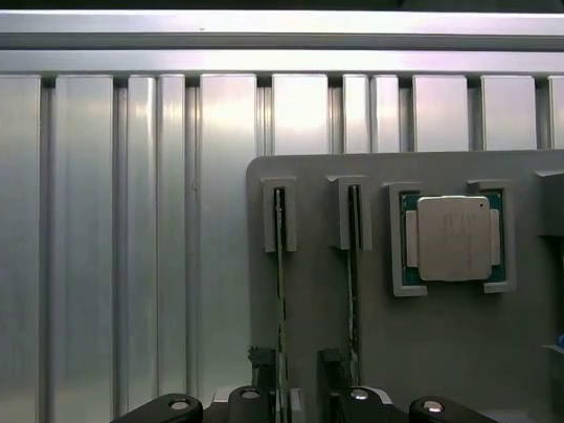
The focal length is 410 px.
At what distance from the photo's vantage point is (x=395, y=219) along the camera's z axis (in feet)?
0.696

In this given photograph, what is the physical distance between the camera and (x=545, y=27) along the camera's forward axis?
0.780ft

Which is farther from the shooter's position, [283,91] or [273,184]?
[283,91]

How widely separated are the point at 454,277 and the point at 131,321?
0.565 ft

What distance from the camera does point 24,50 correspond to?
0.731 ft

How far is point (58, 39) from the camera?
225 millimetres

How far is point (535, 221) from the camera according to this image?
22.7 centimetres

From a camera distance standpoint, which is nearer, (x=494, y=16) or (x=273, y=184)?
(x=273, y=184)

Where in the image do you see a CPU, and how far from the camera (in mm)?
[453,238], 210 mm

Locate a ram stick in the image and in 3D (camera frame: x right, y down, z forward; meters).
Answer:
(282,286), at (0.000, 0.038, 0.208)

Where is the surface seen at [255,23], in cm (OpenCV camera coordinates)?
(-1.5, -10.6, 23.0)

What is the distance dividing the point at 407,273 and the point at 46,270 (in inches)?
7.64

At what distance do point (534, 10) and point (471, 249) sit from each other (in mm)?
1254

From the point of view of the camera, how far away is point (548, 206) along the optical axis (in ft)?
0.727

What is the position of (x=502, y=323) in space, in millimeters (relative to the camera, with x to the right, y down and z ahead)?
(120, 60, 224)

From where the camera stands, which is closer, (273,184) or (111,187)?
(273,184)

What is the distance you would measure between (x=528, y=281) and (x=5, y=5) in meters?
1.300

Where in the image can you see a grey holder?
(445, 338)

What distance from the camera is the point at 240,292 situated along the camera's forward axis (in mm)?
223

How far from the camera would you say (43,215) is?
0.223 meters
